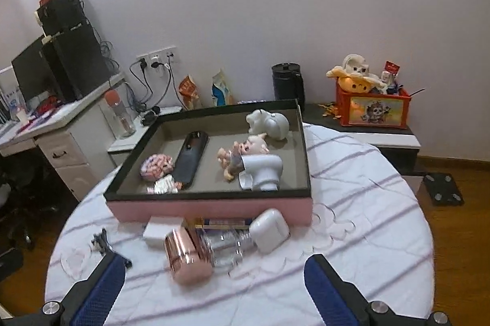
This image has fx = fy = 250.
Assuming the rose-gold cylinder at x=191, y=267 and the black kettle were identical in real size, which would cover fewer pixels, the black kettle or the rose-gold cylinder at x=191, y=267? The black kettle.
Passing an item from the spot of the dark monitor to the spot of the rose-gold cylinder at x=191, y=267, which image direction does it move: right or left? Right.
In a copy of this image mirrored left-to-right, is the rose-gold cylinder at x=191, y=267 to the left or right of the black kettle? Right.
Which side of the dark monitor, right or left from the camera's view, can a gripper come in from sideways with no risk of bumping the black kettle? Left.
